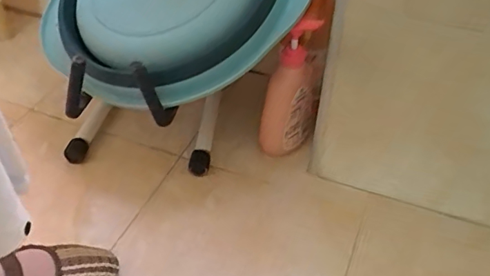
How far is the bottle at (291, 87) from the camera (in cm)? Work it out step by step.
Edges: (304, 18), (282, 155)
True span ≈ 21.5 cm
Span in the image = √((304 - 282)² + (155 - 18)²) = 139 px
Focal length ≈ 490 px
Distance from the camera = focal length · true span / span in the image = 490 · 21.5 / 139 = 75.8 cm
